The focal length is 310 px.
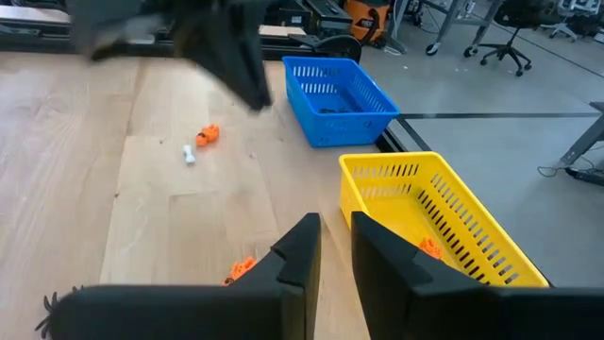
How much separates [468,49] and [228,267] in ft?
12.93

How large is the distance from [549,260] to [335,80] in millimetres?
1562

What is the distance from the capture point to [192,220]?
276 millimetres

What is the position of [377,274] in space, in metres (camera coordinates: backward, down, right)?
(-0.078, 0.026, 0.019)

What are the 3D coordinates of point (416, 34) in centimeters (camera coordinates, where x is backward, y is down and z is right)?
(-377.9, -169.2, 140.3)

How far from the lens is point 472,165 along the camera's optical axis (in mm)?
1896

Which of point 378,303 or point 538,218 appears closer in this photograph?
point 378,303

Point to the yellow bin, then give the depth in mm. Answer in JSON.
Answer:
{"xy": [444, 222], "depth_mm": 296}

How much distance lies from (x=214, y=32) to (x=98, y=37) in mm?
80

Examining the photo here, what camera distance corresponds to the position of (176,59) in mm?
498

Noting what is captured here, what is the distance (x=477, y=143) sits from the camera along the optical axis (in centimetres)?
210.9

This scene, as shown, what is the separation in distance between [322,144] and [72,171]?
26.4 cm

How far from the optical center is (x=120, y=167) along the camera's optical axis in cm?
30.8

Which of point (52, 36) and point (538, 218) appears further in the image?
point (538, 218)

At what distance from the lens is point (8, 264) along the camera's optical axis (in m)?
0.22

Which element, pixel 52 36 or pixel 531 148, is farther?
pixel 531 148

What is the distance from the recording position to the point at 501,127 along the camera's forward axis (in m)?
2.35

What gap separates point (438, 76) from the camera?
291.1 cm
